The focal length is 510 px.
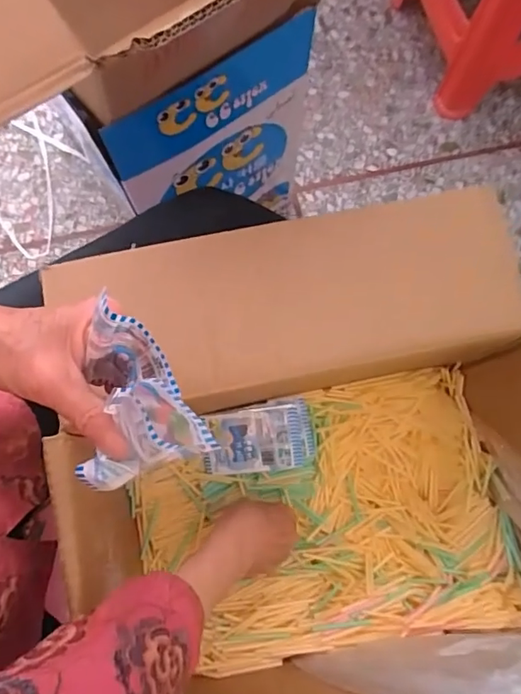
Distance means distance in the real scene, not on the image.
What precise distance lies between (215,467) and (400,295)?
0.946 ft

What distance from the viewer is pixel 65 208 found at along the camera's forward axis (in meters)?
1.084

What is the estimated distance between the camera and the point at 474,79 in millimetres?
1064

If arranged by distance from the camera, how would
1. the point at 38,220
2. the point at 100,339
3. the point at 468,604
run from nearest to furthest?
the point at 100,339 → the point at 468,604 → the point at 38,220

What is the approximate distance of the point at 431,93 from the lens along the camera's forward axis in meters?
1.119

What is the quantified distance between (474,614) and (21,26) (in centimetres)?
62.3

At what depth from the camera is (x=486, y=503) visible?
531mm

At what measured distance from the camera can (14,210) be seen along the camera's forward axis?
108.5 cm

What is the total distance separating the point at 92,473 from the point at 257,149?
0.651m

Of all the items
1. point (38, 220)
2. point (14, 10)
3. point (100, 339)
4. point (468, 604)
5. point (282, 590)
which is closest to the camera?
point (100, 339)

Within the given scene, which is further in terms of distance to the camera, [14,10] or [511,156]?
[511,156]

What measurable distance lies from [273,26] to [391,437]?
0.497m

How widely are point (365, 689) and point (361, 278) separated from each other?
0.337m

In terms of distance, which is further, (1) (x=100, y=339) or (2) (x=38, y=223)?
(2) (x=38, y=223)

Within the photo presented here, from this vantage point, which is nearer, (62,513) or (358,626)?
(62,513)

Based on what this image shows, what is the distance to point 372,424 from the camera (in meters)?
0.589

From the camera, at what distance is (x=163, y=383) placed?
9.42 inches

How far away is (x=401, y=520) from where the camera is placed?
0.560 metres

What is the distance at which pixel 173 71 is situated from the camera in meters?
0.536

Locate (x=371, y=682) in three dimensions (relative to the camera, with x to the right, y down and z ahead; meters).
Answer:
(0.091, 0.277, 0.416)

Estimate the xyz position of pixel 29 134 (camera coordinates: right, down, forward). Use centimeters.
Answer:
(-51.3, -47.3, 112.6)

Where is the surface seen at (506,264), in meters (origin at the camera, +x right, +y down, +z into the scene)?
(0.190, -0.064, 0.391)

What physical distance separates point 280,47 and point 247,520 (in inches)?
21.84
